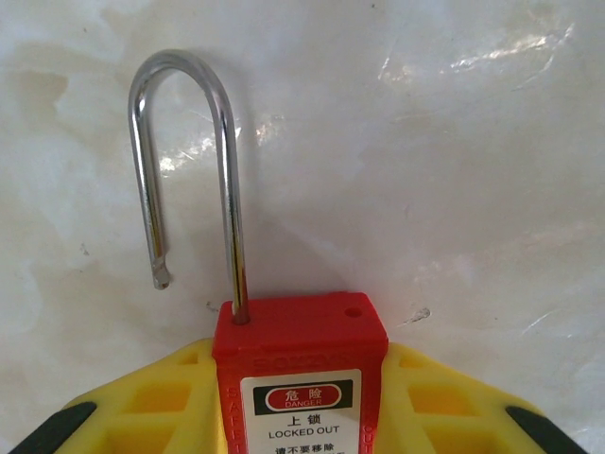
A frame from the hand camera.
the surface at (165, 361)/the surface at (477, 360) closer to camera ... surface at (165, 361)
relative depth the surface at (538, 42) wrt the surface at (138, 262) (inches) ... -0.9
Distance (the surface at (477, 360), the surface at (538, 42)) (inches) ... 3.3
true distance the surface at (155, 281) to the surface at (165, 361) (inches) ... 1.1
